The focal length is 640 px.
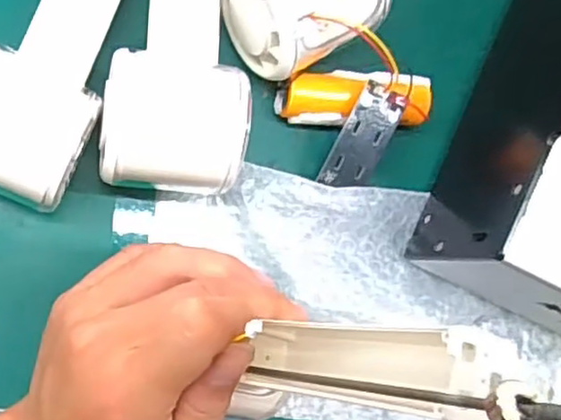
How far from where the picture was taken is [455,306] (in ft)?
1.135

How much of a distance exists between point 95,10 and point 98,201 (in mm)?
88

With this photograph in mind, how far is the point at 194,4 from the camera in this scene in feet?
0.982

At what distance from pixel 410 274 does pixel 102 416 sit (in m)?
0.190

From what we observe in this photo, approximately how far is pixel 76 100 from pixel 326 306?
0.501ft

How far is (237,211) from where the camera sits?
31.9 cm

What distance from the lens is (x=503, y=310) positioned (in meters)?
0.362

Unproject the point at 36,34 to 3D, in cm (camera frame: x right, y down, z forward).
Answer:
(-10.5, -7.6, 26.5)

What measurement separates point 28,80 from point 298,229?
144 millimetres

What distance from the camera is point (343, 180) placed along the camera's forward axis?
1.072ft

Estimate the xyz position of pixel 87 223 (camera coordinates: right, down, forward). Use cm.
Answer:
(-9.4, 0.7, 30.1)

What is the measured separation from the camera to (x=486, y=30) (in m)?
0.370

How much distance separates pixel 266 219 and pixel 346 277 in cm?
5.0

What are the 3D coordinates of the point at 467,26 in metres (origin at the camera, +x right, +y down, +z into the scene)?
(0.093, -0.095, 0.370)

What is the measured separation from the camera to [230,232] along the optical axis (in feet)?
1.044

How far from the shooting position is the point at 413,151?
0.358 metres

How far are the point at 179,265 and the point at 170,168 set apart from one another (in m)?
0.049

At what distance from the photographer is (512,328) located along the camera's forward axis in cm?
36.2
